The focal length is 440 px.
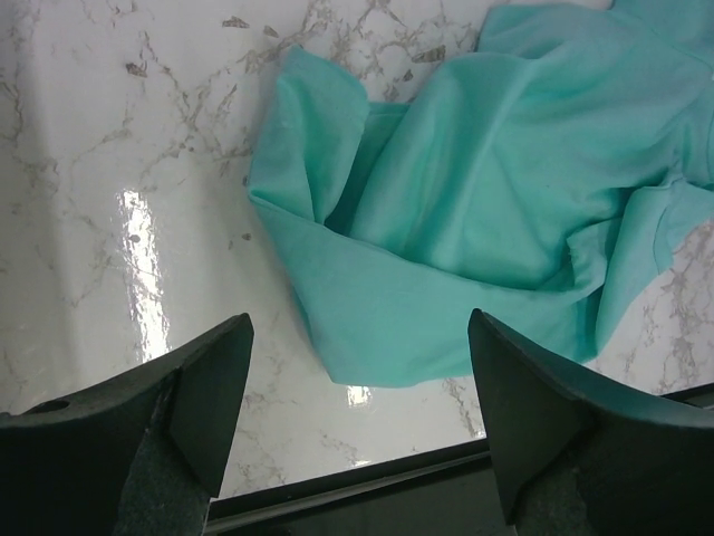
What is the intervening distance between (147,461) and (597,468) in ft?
0.252

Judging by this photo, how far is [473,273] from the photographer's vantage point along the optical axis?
12.53 inches

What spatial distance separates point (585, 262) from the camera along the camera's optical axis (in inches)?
13.06

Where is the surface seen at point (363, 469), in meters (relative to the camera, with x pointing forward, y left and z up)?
(0.337, 0.000, -0.155)

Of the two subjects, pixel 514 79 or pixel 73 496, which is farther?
pixel 514 79

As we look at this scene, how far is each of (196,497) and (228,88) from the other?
0.228 metres

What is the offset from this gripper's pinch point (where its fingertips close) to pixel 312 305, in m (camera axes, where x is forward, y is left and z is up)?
(0.113, 0.028, -0.003)

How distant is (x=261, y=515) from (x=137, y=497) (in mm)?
280

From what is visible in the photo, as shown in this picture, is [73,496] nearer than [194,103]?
Yes

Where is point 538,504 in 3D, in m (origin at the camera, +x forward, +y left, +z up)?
(0.091, -0.037, -0.050)

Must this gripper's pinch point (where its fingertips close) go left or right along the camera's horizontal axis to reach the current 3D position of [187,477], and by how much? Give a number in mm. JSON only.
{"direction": "left", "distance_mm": 37}

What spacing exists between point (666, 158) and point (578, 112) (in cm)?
9.3

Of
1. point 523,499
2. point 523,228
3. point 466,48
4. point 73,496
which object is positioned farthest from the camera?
point 523,228

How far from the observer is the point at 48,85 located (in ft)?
0.754

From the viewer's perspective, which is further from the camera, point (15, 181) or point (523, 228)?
point (523, 228)

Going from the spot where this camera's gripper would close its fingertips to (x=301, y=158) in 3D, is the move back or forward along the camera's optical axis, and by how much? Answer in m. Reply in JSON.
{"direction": "forward", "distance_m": 0.104}

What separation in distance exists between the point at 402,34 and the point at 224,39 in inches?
4.45

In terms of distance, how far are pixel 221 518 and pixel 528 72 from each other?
35.0cm

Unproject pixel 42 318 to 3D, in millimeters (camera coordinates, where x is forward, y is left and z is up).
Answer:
(249, 184, -28)

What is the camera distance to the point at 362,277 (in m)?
0.261

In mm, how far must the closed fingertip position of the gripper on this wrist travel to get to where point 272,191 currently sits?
126

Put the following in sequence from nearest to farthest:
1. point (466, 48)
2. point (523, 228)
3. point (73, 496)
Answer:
point (73, 496)
point (466, 48)
point (523, 228)

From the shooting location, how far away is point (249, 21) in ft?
0.837

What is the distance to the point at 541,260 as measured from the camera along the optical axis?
0.341 m

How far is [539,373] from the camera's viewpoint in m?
0.092

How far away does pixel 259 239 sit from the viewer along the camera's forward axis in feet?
0.918

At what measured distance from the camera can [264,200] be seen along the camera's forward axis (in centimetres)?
24.4
